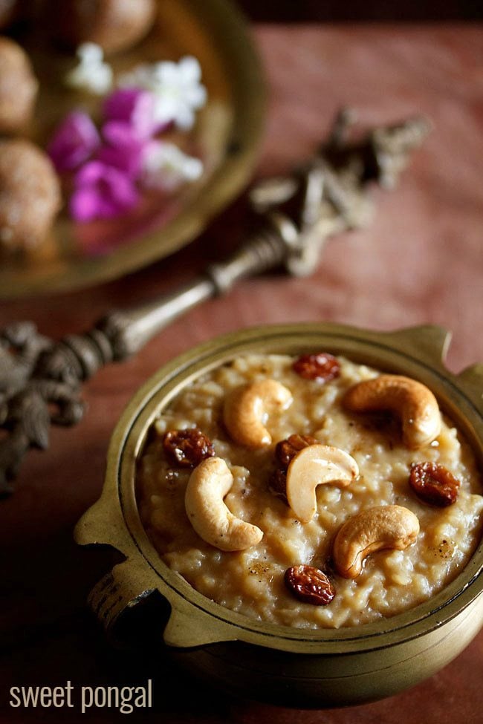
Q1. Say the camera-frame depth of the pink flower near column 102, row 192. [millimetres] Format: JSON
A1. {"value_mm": 474}

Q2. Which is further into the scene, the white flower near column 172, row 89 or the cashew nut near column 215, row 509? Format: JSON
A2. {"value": "white flower"}

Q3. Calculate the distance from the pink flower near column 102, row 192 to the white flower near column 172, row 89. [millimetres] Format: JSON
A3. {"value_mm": 54}

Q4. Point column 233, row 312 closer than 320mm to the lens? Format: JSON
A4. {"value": false}

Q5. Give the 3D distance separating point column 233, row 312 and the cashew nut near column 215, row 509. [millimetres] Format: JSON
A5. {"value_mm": 130}

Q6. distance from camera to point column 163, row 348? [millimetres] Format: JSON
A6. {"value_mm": 438}

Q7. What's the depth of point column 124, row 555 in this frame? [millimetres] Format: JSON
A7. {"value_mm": 331}

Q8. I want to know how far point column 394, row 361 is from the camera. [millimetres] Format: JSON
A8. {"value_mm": 371}

